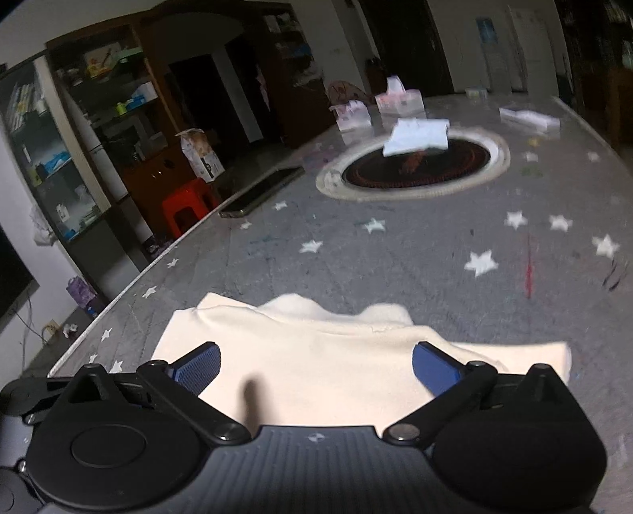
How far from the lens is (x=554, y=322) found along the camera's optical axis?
13.9 cm

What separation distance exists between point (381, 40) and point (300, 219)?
16.061ft

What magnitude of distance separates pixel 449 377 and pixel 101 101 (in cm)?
264.2

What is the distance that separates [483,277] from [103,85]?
273.4 centimetres

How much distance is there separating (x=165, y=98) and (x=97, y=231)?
1.26 metres

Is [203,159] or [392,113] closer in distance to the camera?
[392,113]

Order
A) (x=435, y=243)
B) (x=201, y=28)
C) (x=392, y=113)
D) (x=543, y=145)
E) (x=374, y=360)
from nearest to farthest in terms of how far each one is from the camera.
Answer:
(x=374, y=360)
(x=435, y=243)
(x=543, y=145)
(x=392, y=113)
(x=201, y=28)

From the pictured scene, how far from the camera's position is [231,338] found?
204 millimetres

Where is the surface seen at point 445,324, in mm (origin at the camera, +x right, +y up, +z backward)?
(83, -42, -175)

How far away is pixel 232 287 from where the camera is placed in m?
0.29

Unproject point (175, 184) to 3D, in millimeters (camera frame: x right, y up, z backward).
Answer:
(-1078, 566, -2063)

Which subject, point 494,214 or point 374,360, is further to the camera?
point 494,214

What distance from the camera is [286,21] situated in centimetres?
317.5

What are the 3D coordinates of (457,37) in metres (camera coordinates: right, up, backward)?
(2.096, 3.327, -3.185)

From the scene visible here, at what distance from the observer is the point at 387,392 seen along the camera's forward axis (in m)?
0.14

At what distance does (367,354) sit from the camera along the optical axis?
0.543ft

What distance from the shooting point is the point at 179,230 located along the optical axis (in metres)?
1.91

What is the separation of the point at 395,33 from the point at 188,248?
16.119 feet

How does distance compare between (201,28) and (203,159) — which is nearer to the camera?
(203,159)

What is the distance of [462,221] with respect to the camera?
0.838 ft

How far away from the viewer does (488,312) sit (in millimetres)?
169

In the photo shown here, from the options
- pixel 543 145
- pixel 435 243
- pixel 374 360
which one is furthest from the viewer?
pixel 543 145

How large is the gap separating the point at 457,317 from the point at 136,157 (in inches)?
97.11
